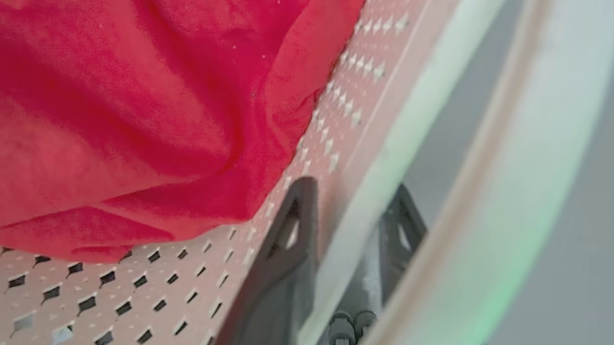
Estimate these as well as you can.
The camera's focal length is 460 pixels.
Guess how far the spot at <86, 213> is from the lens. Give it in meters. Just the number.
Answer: 0.174
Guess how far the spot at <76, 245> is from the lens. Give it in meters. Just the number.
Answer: 0.176
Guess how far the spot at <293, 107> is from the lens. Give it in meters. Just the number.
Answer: 0.176
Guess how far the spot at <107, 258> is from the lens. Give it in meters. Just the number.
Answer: 0.186
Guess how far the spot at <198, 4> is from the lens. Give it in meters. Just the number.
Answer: 0.162
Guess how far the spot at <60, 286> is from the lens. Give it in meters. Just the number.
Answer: 0.174
